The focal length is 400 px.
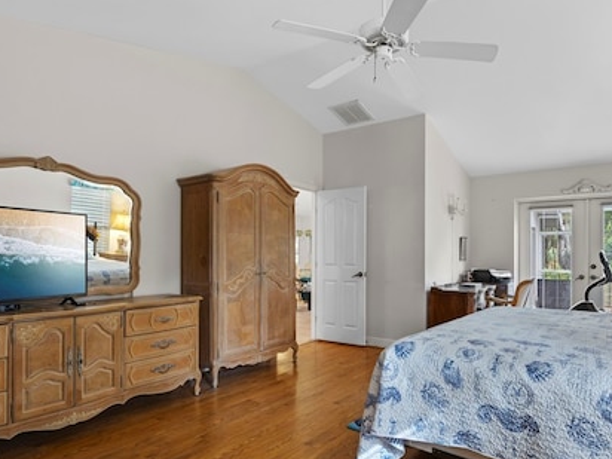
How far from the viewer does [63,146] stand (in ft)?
10.8

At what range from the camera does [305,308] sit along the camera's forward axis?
867 cm

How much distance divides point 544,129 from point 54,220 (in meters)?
4.53

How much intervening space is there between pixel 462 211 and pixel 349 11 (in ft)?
10.7

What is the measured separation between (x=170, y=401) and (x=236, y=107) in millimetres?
2816

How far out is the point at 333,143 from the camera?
5.20 meters

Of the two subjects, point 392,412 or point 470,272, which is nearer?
point 392,412

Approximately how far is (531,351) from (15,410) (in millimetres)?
2671

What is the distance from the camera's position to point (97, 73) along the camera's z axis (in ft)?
11.5

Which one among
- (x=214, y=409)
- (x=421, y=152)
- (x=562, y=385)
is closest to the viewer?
(x=562, y=385)

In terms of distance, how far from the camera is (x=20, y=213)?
9.34ft

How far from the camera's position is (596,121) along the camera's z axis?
12.6 ft

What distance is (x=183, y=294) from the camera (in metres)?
3.74

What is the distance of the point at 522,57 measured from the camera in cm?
328

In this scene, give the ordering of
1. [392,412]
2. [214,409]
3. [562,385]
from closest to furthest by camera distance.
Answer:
[562,385] → [392,412] → [214,409]

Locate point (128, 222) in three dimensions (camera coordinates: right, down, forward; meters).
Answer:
(-1.37, -0.04, 3.53)

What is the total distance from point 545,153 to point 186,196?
4093mm

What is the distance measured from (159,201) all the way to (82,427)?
5.98ft

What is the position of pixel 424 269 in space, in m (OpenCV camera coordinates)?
(1.33, 0.45, 4.31)

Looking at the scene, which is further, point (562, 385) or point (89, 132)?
point (89, 132)

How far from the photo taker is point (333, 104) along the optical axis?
4629 mm

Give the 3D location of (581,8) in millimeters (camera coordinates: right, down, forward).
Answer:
(1955, -1562, 2702)

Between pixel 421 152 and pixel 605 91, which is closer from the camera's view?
pixel 605 91
